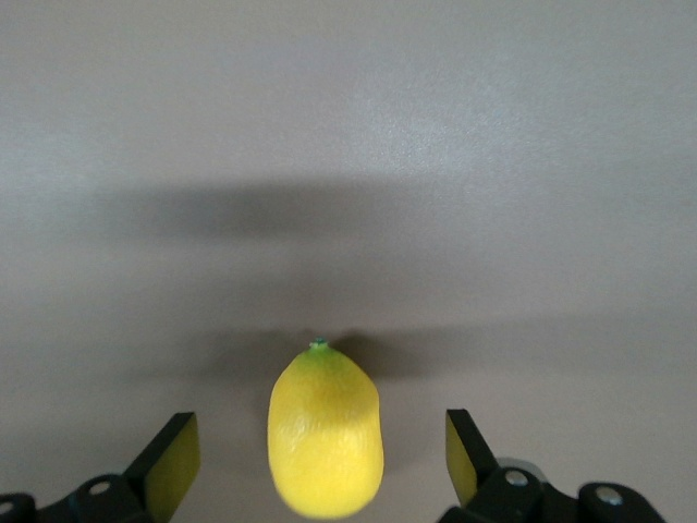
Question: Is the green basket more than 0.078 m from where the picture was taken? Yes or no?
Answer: Not found.

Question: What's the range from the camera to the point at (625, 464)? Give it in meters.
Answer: About 0.248 m.

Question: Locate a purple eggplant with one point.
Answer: Not in the image.

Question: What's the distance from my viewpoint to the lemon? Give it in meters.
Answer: About 0.193 m.

